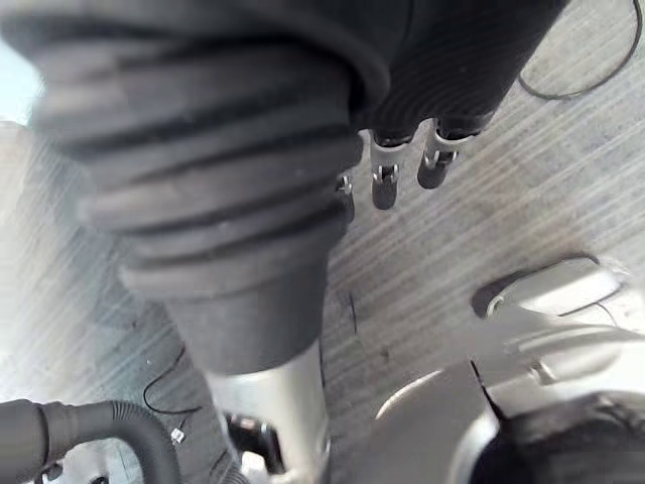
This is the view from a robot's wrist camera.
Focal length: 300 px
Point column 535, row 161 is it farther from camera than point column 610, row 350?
yes
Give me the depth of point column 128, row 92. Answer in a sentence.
I'd say 0.04 meters.
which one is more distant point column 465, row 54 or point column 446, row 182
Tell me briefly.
Probably point column 446, row 182.
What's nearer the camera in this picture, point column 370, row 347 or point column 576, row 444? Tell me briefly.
Should be point column 576, row 444.
